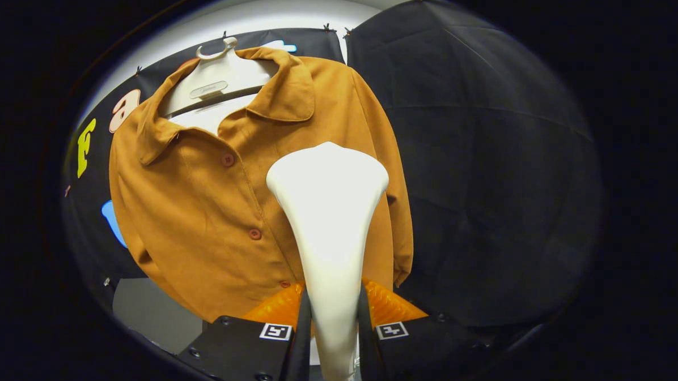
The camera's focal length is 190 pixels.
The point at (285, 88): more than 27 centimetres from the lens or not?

no

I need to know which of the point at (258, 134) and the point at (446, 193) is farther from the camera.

the point at (446, 193)

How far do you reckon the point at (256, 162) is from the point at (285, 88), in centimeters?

9.9 centimetres

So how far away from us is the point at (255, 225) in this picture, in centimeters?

18.8 centimetres

